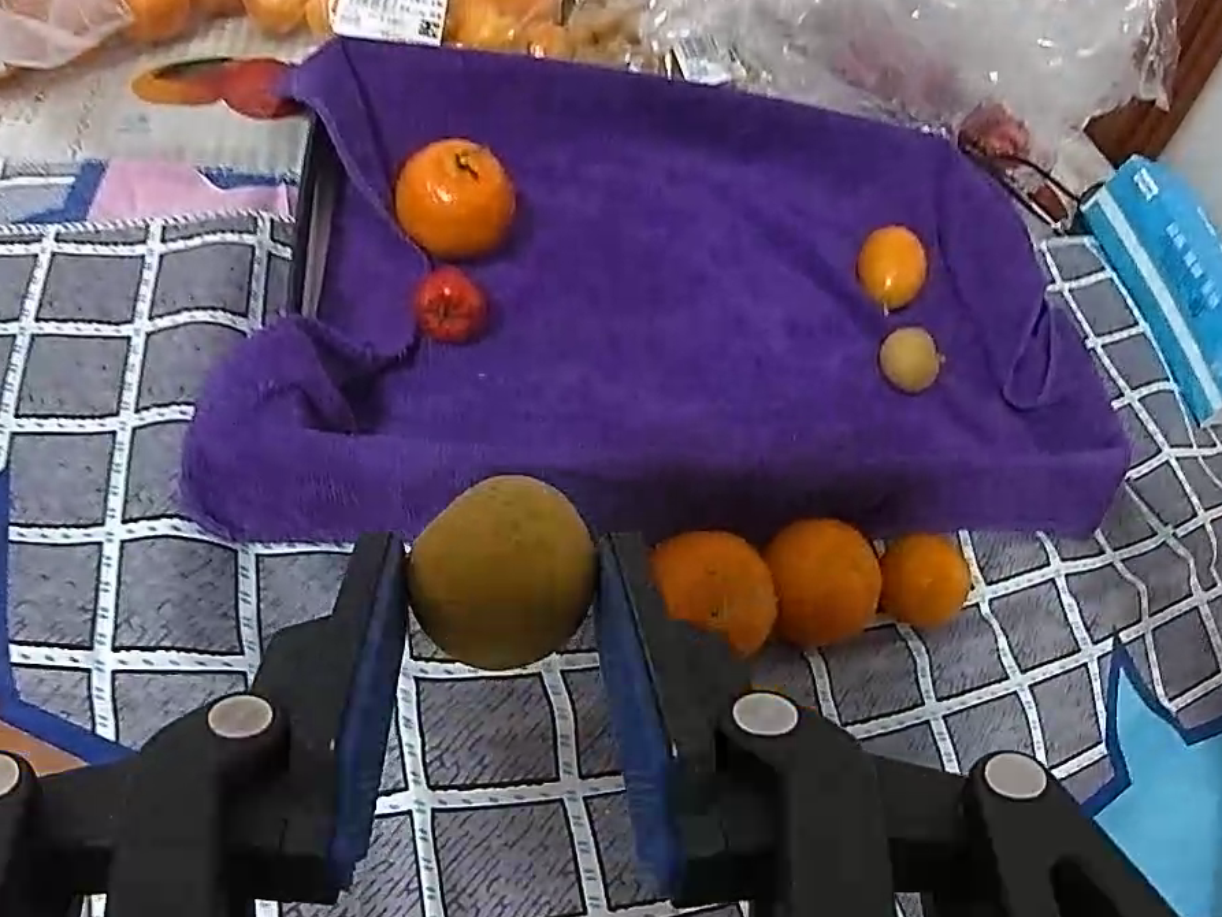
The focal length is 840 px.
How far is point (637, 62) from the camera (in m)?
0.389
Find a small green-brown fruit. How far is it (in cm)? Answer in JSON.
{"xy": [907, 357], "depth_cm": 30.3}
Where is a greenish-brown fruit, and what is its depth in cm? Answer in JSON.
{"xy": [500, 587], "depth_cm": 10.9}
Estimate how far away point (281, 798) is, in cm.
6.9
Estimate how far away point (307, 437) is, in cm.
21.3
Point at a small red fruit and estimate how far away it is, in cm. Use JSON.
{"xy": [448, 305], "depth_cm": 27.3}
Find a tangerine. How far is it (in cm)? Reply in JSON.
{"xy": [456, 199], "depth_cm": 28.6}
